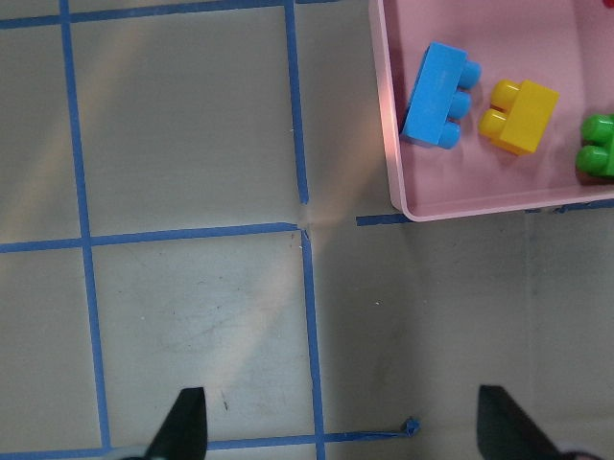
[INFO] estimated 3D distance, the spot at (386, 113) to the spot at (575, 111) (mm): 220
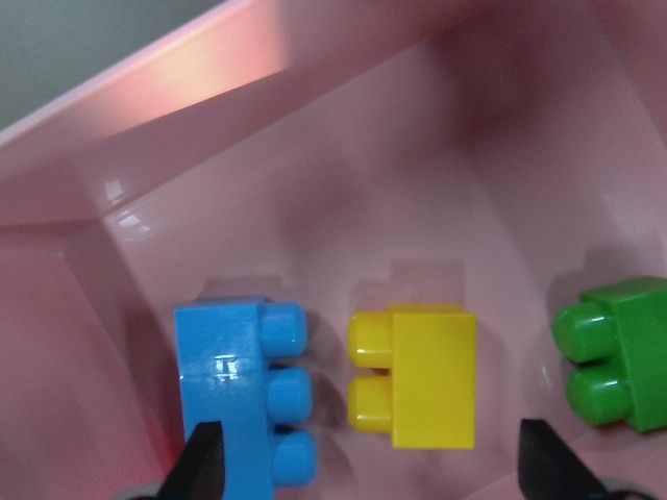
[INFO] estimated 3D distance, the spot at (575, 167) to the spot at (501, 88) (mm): 56
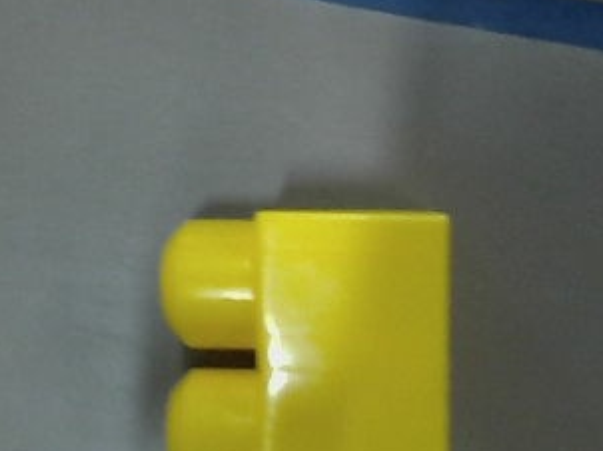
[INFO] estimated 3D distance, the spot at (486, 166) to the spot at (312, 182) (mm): 39
